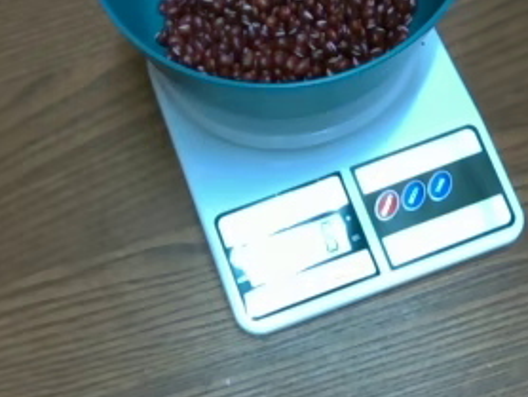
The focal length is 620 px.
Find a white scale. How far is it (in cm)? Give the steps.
Pixel: (339, 215)
Edge pixels: (196, 204), (473, 105)
Size in pixels = √((473 - 196)² + (204 - 105)²) = 294 px
Actual size ≈ 15.1 cm
Distance = focal length · actual size / size in pixels = 620 · 15.1 / 294 = 31.8 cm
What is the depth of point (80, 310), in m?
0.322
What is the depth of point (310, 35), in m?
0.289
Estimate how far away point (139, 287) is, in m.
0.324
